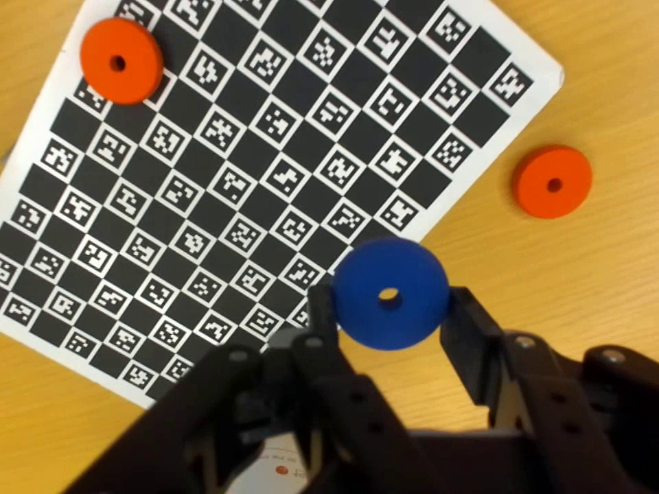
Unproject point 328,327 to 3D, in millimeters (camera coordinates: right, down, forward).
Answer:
(0, 22, 135)

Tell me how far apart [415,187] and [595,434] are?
186 millimetres

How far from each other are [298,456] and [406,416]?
0.248ft

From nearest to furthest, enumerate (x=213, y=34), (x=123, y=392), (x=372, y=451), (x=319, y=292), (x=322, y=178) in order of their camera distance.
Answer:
(x=372, y=451)
(x=319, y=292)
(x=213, y=34)
(x=322, y=178)
(x=123, y=392)

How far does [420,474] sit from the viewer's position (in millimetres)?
76

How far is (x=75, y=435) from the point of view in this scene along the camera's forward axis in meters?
0.346

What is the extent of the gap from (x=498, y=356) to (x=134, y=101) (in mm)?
194

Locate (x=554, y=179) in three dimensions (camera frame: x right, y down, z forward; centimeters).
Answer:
(11.3, -3.4, 26.3)

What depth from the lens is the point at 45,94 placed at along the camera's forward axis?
0.238m

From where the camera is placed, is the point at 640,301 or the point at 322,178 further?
the point at 640,301

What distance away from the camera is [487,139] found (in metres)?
0.254

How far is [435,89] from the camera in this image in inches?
9.58

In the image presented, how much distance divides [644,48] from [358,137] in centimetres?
13.8

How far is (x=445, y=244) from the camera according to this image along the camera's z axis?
0.285m

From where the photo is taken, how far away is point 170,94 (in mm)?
240

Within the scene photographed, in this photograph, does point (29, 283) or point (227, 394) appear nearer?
point (227, 394)

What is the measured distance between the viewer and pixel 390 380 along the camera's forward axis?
321 mm

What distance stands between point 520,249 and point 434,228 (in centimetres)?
4.9

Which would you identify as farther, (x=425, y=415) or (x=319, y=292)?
(x=425, y=415)

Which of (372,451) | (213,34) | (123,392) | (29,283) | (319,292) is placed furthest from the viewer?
(123,392)

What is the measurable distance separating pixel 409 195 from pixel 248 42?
0.109 m

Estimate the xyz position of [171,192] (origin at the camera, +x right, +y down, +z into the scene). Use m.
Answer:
(-0.083, -0.029, 0.261)

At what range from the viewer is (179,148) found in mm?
251
